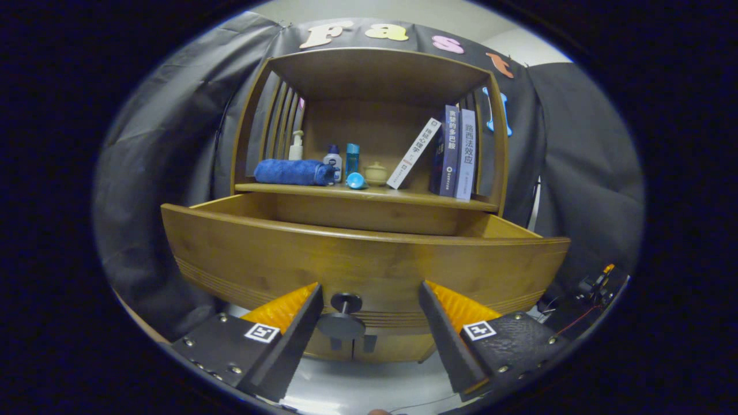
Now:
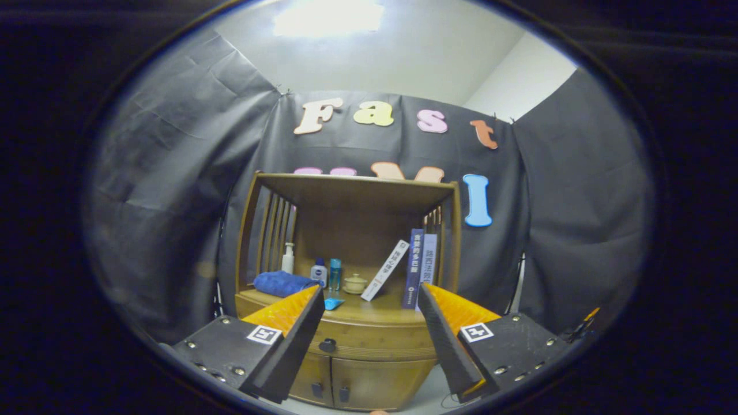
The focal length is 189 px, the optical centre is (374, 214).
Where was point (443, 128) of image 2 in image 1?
[459, 50]
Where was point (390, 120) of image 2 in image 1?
[404, 37]
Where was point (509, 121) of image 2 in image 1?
[524, 65]
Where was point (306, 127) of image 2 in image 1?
[313, 42]
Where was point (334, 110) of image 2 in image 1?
[344, 29]
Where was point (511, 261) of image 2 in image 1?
[529, 181]
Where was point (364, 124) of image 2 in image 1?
[377, 38]
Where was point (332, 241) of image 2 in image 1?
[347, 134]
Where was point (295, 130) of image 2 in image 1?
[301, 45]
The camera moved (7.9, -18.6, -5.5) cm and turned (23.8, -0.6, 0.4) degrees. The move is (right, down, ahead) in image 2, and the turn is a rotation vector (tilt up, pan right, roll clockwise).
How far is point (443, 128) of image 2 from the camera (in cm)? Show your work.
Same point in image 1: (459, 50)
Lens distortion: too large to triangulate
Estimated depth ≈ 110.8 cm
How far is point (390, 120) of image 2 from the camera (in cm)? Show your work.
Same point in image 1: (404, 37)
Lens distortion: too large to triangulate
Estimated depth ≈ 109.1 cm
